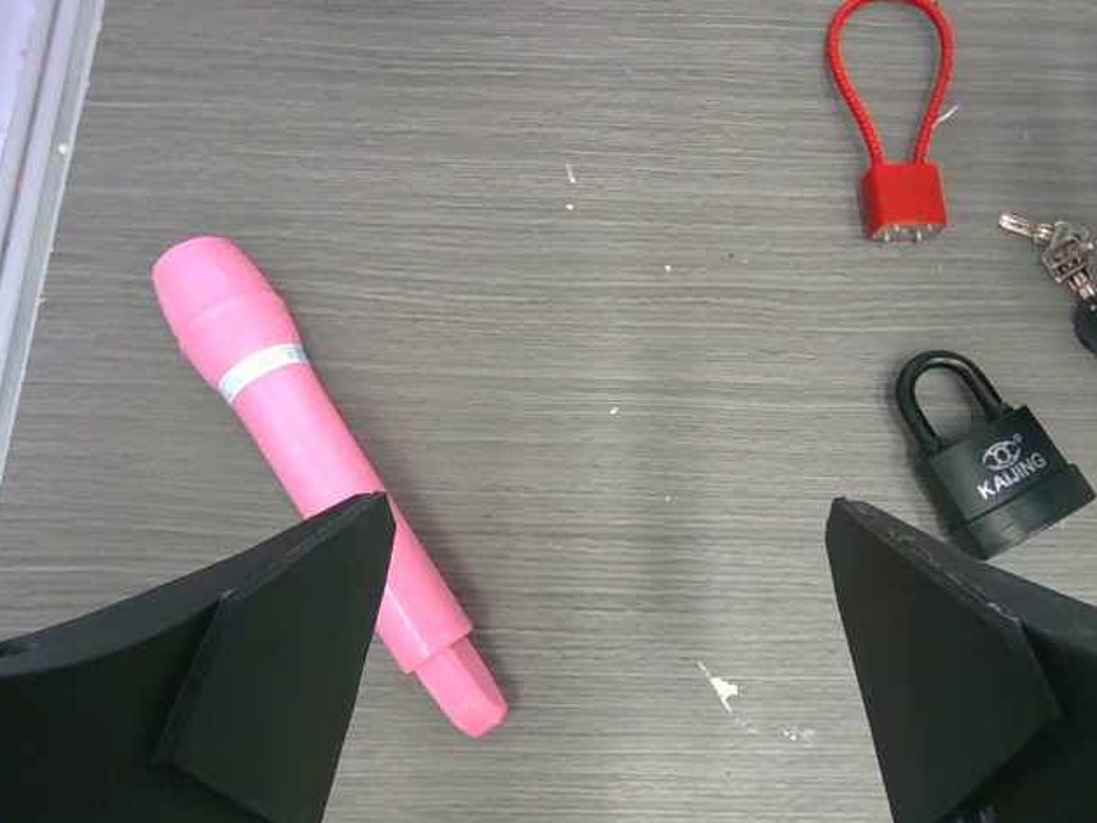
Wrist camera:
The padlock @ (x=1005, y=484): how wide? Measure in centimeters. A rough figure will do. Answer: My estimate is 5 centimeters.
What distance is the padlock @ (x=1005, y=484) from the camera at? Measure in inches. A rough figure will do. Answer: It's 12 inches away.
